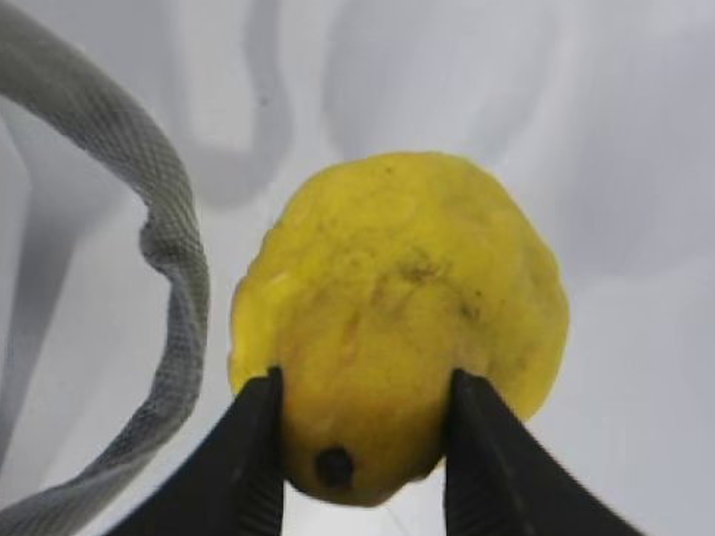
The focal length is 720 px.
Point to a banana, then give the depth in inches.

I don't see any banana in this image.

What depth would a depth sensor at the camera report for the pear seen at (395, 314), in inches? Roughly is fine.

4in

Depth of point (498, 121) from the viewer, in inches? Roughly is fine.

10in

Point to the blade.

I can't find the blade in this picture.

